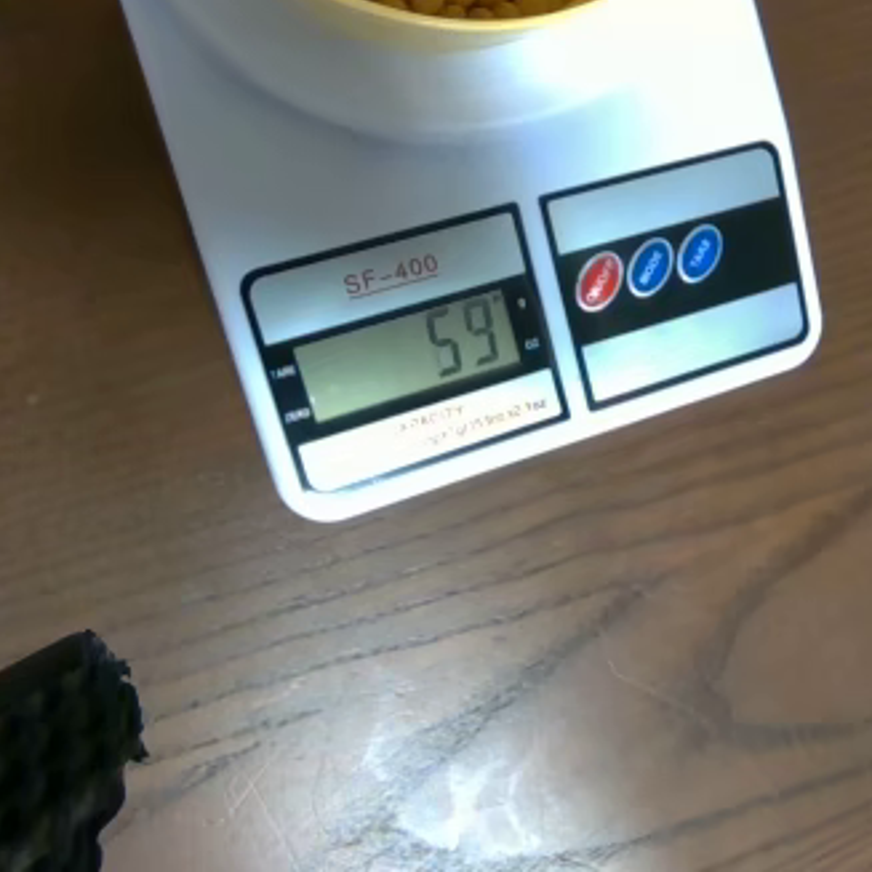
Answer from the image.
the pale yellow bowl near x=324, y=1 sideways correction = 3 centimeters to the left
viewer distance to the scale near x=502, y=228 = 21 centimeters
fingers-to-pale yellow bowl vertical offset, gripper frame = 7 centimeters up
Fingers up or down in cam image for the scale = up
